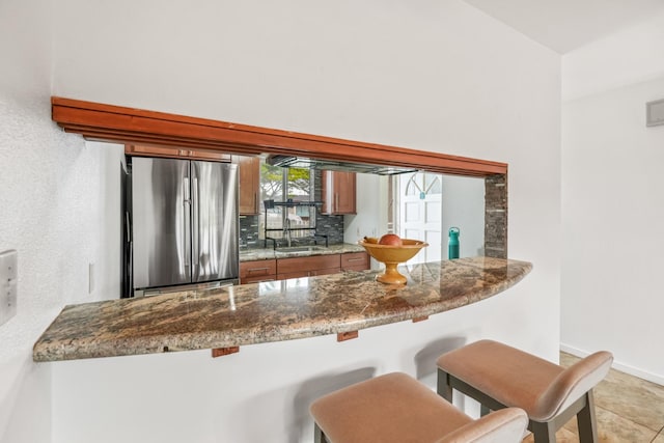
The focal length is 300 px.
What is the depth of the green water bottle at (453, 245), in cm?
224.4
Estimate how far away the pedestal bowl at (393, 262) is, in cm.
119.9
